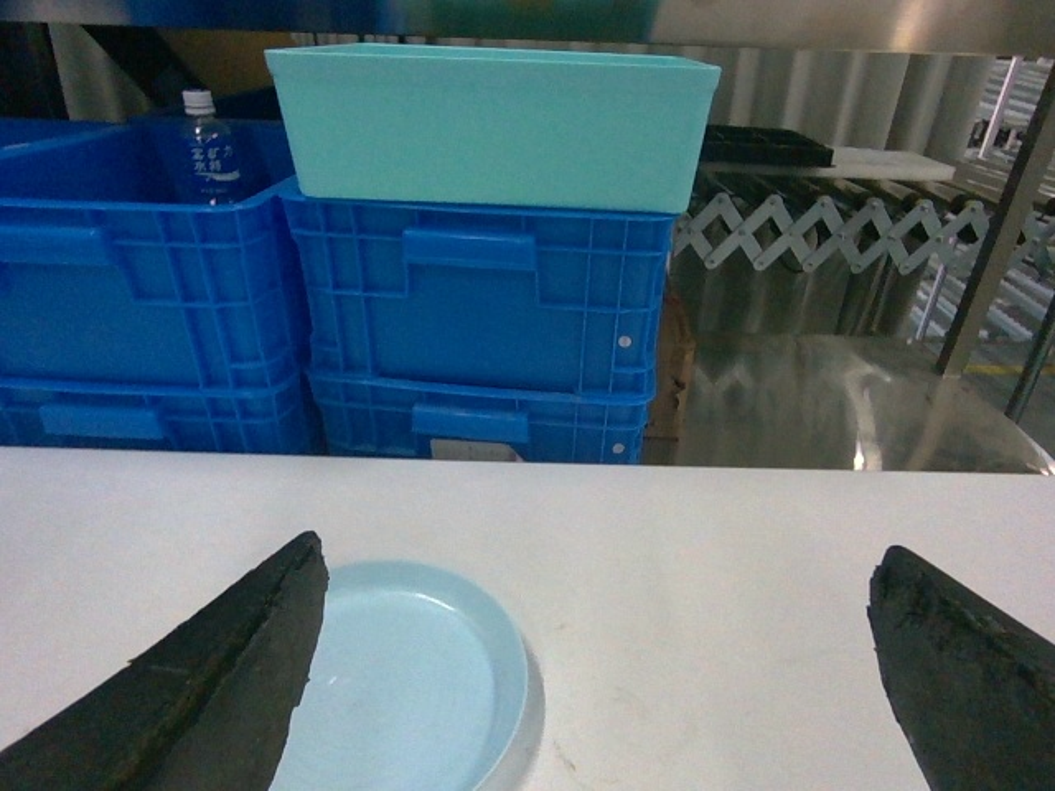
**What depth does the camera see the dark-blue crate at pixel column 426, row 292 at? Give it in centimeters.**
Estimated at 54.5 cm.

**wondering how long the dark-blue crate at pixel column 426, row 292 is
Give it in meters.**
About 0.295 m.

